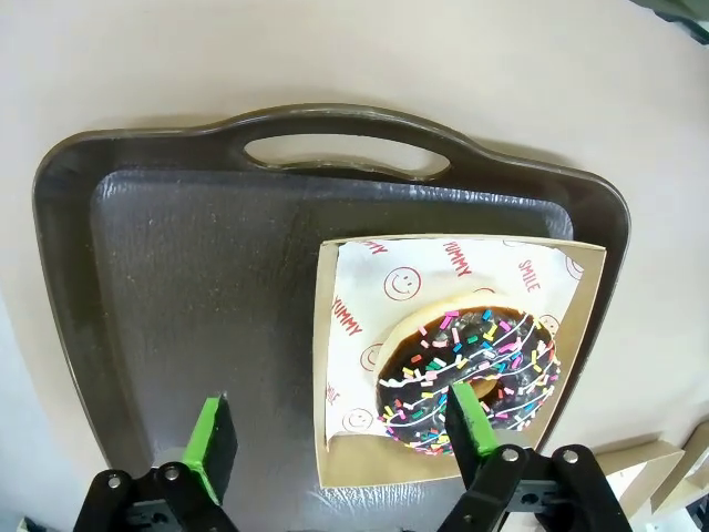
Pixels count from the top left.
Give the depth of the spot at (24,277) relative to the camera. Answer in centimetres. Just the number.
18.5

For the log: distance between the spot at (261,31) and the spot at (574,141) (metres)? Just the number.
0.163

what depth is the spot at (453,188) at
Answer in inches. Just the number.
7.1

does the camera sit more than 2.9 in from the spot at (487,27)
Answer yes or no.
yes

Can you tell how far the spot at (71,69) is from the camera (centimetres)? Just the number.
14.5

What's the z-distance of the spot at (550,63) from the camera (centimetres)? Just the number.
16.3

